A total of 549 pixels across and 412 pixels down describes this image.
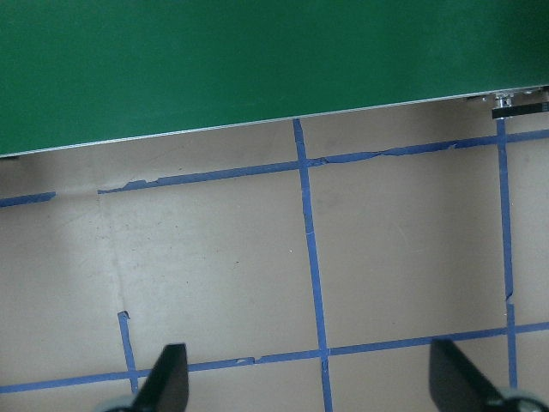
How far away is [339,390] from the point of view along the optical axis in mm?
511

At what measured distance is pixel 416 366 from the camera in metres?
0.507

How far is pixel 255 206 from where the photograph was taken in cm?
48.2

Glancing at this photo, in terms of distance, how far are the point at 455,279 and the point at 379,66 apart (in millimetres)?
278

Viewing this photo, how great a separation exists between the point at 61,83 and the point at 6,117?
65 millimetres

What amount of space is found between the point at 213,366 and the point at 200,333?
4.7 cm

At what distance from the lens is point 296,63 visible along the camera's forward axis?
393 mm

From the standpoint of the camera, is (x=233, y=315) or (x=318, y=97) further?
(x=233, y=315)

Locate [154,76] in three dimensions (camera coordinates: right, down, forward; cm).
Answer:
(-12.1, -12.7, 39.1)

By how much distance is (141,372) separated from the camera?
1.667 feet

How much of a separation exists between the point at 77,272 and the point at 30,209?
3.76 inches

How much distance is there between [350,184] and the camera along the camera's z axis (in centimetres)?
47.9

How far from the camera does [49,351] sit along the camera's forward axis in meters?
0.505

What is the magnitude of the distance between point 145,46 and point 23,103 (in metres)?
0.133

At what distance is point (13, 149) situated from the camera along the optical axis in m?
0.395

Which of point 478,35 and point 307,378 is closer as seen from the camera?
point 478,35

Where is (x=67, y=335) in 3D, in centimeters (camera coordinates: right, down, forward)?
(-26.7, 16.5, 50.2)

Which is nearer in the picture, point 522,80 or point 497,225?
point 522,80

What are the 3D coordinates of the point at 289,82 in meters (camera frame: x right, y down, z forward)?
(0.011, -0.122, 0.394)

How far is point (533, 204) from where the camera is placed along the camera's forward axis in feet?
1.583
